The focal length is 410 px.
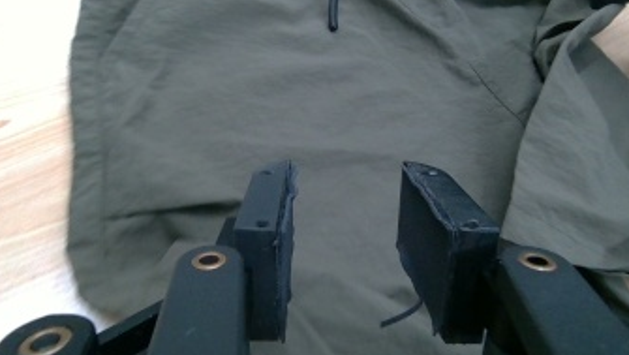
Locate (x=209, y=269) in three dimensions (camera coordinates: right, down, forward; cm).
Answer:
(-1.7, 1.5, 6.7)

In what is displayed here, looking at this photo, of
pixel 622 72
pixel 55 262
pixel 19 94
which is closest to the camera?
pixel 55 262

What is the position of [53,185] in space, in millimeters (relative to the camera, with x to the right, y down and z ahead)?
(-123, 4, 190)

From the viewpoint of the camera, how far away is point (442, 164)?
25.8cm

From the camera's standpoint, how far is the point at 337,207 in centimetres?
22.3

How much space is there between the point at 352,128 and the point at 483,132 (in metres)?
0.095

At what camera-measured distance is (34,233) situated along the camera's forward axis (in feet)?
0.581

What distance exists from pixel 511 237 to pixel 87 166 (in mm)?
228

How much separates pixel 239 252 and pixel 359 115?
0.659 ft

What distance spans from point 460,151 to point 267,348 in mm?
173

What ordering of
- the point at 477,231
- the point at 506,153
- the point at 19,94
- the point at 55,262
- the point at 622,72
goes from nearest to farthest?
the point at 477,231, the point at 55,262, the point at 19,94, the point at 506,153, the point at 622,72

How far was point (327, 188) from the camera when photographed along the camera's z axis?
0.227m

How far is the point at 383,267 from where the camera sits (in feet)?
0.693

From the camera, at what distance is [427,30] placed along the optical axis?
30.7 centimetres

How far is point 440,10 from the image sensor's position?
0.328m

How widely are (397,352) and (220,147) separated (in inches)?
5.40

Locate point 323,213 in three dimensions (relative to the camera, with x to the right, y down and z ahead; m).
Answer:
(0.005, 0.019, 0.219)

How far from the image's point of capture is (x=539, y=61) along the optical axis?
0.318 metres

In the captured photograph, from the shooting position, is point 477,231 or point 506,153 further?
point 506,153

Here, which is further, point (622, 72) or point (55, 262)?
point (622, 72)

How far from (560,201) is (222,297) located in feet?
0.799

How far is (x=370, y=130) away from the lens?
25.6cm

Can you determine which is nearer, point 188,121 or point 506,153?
point 188,121
